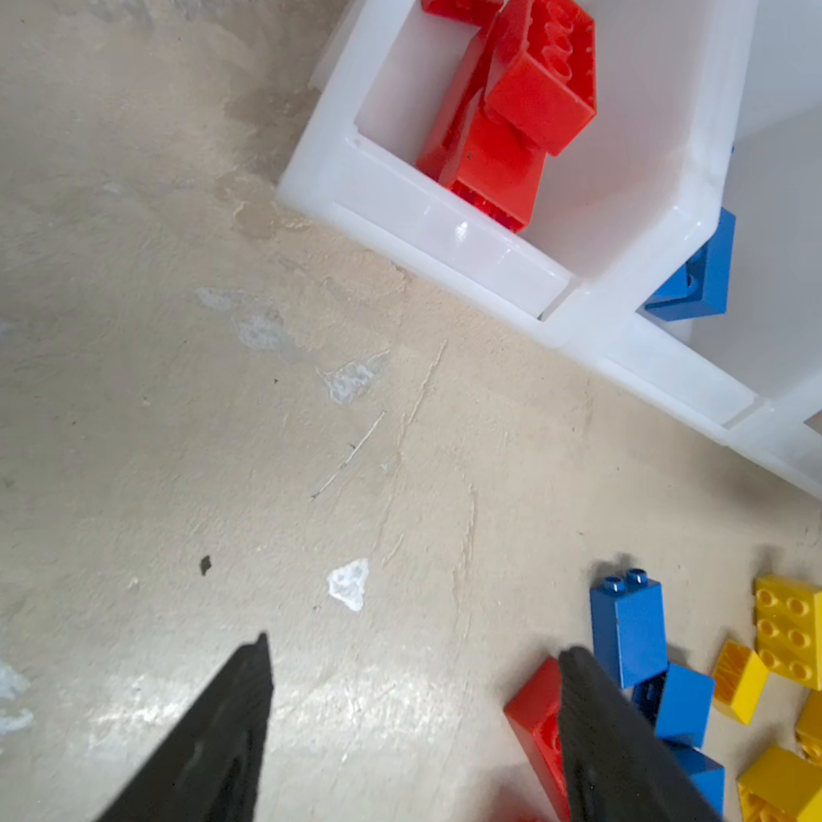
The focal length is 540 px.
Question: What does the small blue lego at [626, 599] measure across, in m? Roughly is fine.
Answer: 0.04 meters.

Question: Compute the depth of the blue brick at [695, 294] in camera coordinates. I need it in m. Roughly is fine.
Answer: 0.25 meters.

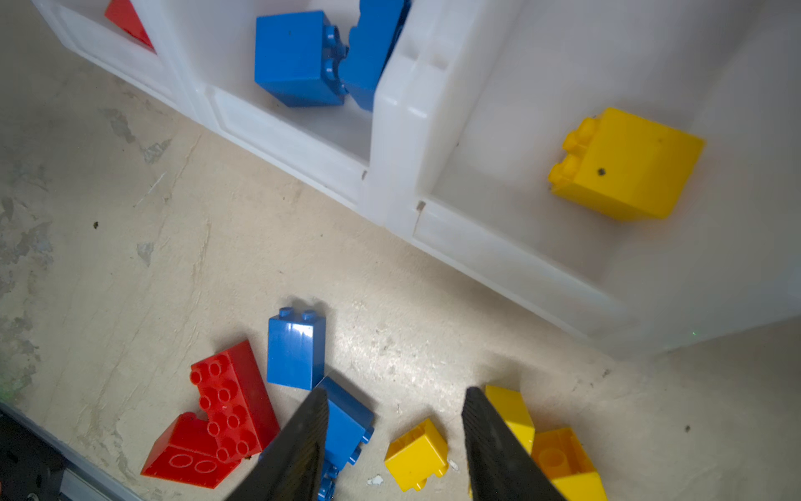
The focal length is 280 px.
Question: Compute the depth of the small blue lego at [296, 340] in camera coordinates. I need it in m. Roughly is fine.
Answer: 0.17 meters.

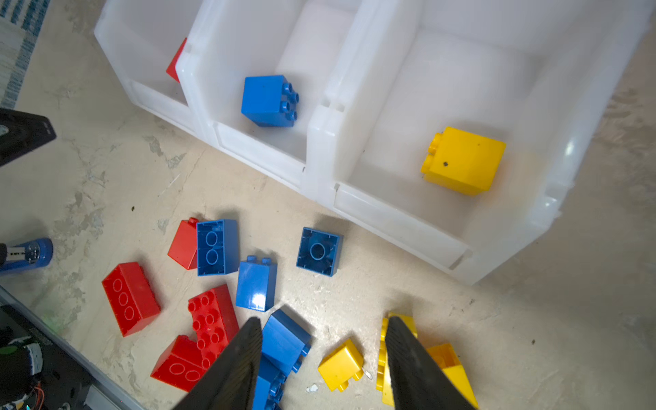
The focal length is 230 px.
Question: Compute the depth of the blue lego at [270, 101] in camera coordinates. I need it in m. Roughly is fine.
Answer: 0.20 meters.

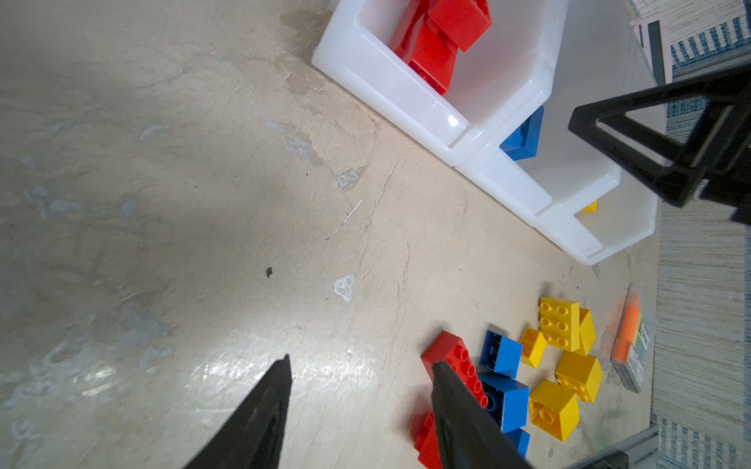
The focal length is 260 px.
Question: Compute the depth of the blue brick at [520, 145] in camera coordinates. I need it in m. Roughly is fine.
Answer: 0.23 meters.

